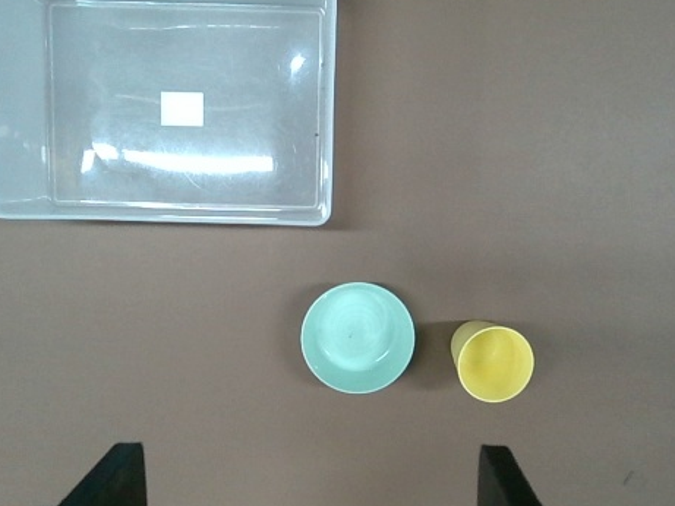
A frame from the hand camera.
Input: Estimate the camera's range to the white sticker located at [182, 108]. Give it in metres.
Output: It's roughly 0.611m from the lens.
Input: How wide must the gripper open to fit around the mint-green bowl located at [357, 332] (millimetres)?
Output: The mint-green bowl located at [357, 332]: about 123mm.
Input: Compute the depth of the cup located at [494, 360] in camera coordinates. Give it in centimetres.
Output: Maybe 62.9cm.
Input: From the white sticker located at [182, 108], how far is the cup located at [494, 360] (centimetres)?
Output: It comes to 43.8cm.
